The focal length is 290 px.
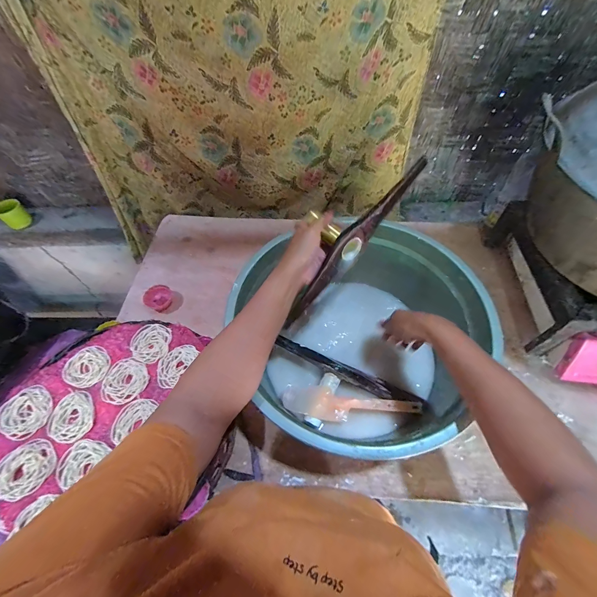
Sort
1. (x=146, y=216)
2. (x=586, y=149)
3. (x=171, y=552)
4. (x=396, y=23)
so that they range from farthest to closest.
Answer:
(x=146, y=216)
(x=396, y=23)
(x=586, y=149)
(x=171, y=552)

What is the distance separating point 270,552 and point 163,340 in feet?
1.296

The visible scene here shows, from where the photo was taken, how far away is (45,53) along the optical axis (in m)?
0.590

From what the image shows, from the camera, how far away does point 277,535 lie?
0.864 ft

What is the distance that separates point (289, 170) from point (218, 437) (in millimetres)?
658

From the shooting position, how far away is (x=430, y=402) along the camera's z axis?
1.767ft

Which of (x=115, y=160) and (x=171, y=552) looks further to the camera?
(x=115, y=160)

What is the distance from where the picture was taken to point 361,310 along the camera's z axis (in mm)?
653

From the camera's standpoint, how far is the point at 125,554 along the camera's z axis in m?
0.198

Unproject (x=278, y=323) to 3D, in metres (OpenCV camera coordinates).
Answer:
(-0.028, 0.035, 0.410)

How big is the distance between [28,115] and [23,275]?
62.5cm

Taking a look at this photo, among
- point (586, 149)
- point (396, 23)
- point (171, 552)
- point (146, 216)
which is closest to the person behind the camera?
point (171, 552)

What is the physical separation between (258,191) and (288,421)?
2.154ft

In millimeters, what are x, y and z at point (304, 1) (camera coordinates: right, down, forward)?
(10, -514, 509)

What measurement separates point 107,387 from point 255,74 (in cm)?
66.1

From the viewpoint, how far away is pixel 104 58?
58.6cm

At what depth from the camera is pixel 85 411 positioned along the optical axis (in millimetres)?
481

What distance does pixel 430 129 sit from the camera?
2.642 ft

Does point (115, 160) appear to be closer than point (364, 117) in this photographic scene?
No

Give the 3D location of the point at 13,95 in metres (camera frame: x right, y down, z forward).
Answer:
(-0.736, -0.525, 0.760)

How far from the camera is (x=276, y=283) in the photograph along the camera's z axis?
16.03 inches

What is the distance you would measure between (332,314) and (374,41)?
543 millimetres

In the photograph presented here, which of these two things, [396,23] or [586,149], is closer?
[586,149]
